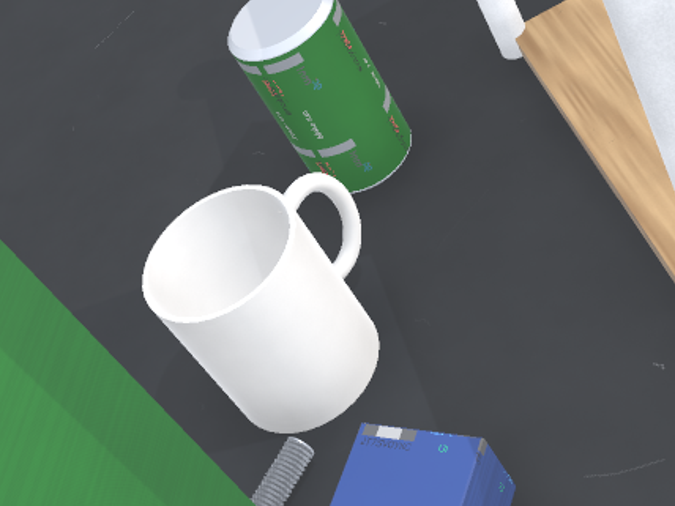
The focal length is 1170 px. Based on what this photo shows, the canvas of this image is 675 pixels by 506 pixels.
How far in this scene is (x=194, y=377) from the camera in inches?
26.62

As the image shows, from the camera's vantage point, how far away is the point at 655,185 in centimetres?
60.2

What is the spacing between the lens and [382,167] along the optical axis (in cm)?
70.1

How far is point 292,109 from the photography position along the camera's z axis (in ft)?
2.177

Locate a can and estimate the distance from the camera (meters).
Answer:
[320,82], 0.650 meters

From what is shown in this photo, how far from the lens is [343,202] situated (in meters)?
0.629

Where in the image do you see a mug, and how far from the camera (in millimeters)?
[283,327], 565 millimeters

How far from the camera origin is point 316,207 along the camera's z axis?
724 millimetres

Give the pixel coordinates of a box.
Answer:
(423,503)

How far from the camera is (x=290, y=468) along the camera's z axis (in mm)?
583

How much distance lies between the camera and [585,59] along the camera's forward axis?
0.682m
